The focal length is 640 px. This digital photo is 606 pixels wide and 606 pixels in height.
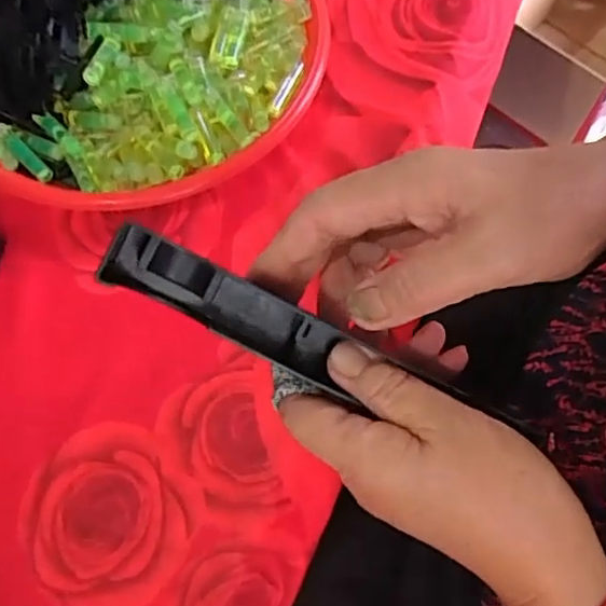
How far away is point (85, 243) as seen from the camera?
1.370 feet

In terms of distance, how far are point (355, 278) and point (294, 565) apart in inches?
7.09

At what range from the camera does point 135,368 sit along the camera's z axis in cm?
38.0

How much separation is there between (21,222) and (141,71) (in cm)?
11.9

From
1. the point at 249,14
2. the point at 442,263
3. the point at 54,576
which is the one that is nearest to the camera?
the point at 442,263

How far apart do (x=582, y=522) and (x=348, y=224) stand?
14.5cm

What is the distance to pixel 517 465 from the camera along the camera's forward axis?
0.740 ft

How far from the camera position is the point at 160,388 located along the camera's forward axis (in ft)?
1.229

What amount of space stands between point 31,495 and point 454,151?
0.928 feet

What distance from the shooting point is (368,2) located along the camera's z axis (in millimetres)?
491

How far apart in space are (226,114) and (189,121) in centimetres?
2.5

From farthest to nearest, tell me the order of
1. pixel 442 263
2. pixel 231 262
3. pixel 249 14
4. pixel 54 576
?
pixel 249 14
pixel 231 262
pixel 54 576
pixel 442 263

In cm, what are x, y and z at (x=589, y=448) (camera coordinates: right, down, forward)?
(13.9, 7.0, 29.2)

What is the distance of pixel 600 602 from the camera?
0.707 feet

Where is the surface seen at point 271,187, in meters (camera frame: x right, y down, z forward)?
(-0.019, -0.073, 0.420)

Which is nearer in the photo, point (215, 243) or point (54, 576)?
point (54, 576)

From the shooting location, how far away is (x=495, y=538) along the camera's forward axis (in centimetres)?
22.6

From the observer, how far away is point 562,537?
221mm

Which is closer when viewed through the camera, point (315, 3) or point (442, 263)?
point (442, 263)

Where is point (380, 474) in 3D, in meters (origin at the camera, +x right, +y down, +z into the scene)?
(0.029, 0.064, 0.232)

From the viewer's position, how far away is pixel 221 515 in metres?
0.337

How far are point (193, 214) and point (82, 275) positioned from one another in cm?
7.6

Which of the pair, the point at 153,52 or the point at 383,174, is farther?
the point at 153,52
